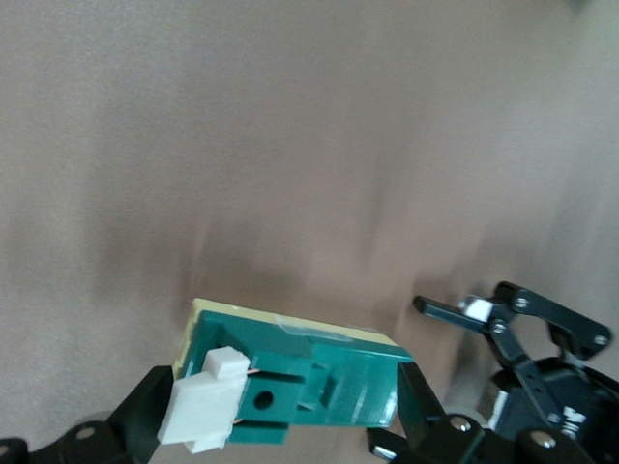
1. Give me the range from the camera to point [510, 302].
21.5 centimeters
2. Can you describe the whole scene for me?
A green, box-like part with a pale yellow edge and a white plastic piece on its front sits between black gripper parts at the bottom of the view. On the right, the gripper's black linkage and screws can be seen. Behind it is a plain greyish-beige surface with soft, blurry shadows or reflections.
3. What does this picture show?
It shows a black robotic gripper with a green and white box-like part between its fingers, against a plain greyish-beige surface.
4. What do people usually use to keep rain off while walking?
An umbrella
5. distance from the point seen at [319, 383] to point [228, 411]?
5.4 centimeters
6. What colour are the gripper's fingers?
The gripper's fingers are black.
